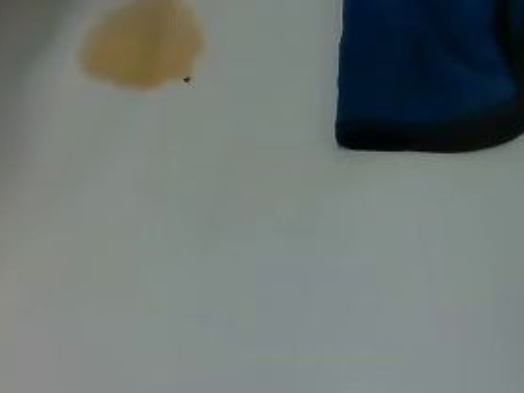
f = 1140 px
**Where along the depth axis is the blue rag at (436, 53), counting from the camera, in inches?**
23.2in.

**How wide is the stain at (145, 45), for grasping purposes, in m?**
0.063m.

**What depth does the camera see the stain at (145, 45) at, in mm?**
612mm.

